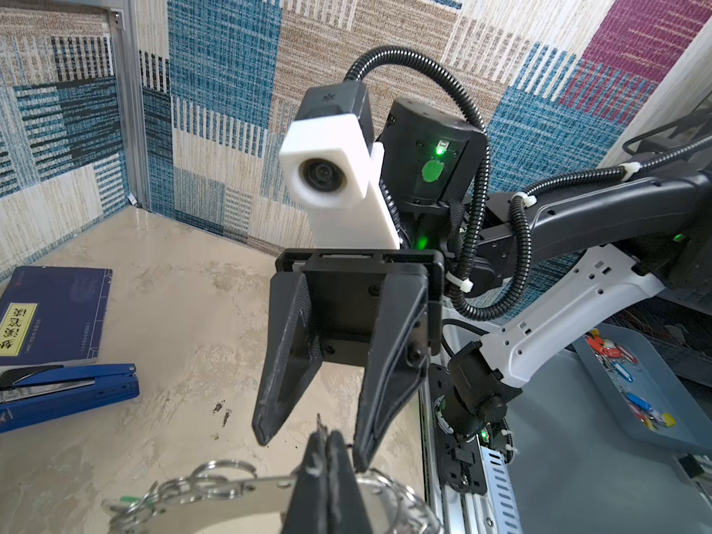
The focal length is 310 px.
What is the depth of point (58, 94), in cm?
53.2
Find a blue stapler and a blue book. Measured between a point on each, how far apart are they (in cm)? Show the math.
Blue stapler: at (44, 393), depth ≈ 37.6 cm
Blue book: at (47, 318), depth ≈ 46.2 cm
Offset across the image ≈ 10.2 cm
Depth offset = 46.2 − 37.6 = 8.6 cm
Straight-line distance = √(offset across the image² + depth offset²) = √(10.2² + 8.6²) = 13.3 cm
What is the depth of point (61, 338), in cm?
44.6
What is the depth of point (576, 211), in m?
0.264
